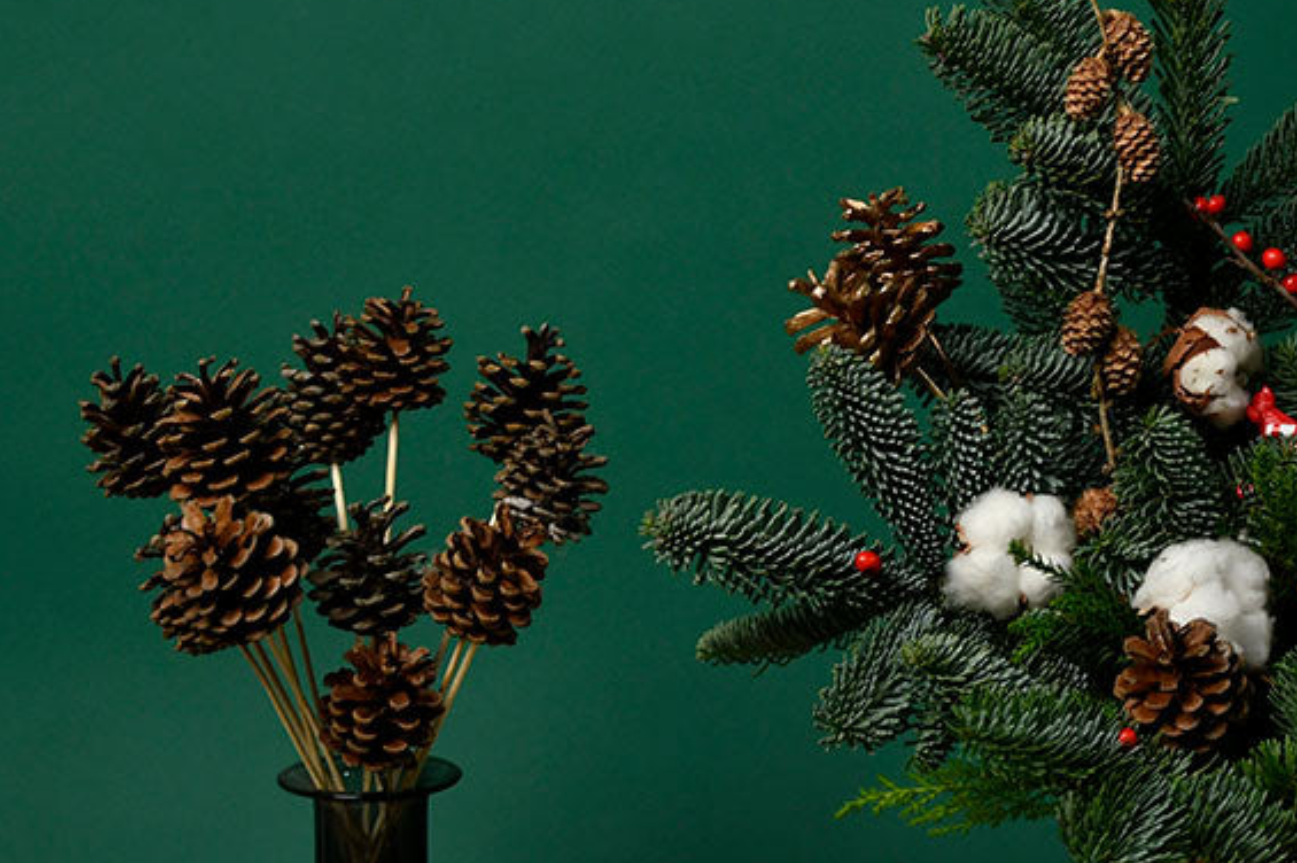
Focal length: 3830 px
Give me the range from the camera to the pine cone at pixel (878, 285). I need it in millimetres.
1624 millimetres

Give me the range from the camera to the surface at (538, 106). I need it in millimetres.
1910 millimetres

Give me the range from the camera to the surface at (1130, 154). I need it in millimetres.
1611 millimetres

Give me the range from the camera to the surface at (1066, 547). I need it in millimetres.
1599 millimetres

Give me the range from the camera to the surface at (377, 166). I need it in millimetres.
1910 millimetres

